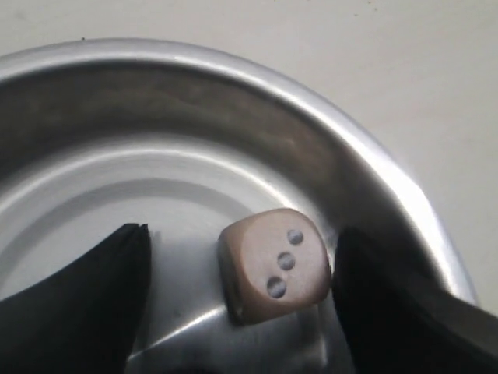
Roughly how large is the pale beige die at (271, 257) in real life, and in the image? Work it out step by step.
Physical size ≈ 2.9 cm
Edges: (258, 213), (287, 313)
Size in the image = sqrt((287 - 258)^2 + (313 - 213)^2) = 104 px
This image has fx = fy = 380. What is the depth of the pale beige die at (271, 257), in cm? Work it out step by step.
Distance from the camera = focal length * physical size / size in the image = 380 * 2.9 / 104 = 10.6 cm
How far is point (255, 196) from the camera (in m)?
0.15
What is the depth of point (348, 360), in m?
0.13
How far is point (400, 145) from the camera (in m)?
0.17
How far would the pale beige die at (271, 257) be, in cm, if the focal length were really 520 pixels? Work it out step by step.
Distance from the camera = focal length * physical size / size in the image = 520 * 2.9 / 104 = 14.5 cm
